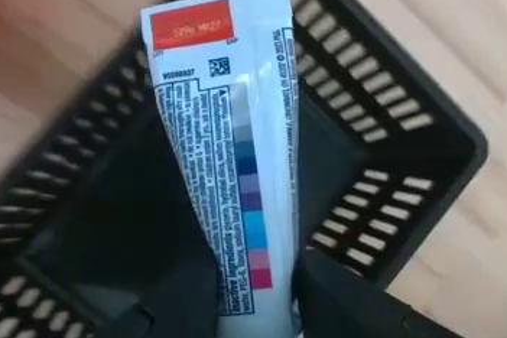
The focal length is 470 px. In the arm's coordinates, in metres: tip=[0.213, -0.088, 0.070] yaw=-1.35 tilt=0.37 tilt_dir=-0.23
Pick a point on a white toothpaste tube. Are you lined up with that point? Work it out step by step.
White toothpaste tube: at (217, 36)
Going straight down, the gripper lands at: (267, 266)
Error right in the picture ~ -0.013 m
Error up in the picture ~ 0.051 m
Picture right, in the arm's axes = (cos(yaw), sin(yaw)) = (cos(-1.35), sin(-1.35)) = (0.219, -0.976)
Picture up, in the arm's axes = (-sin(yaw), cos(yaw)) = (0.976, 0.219)
Move = error right * picture right + error up * picture up = -0.013 * (0.219, -0.976) + 0.051 * (0.976, 0.219) = (0.047, 0.024) m
Goal = tip + move = (0.213, -0.088) + (0.047, 0.024) = (0.260, -0.064) m
Length of the move = sqrt(0.047**2 + 0.024**2) = 0.053 m
Lined up (within 0.02 m)? 0.053 >= 0.02, so no
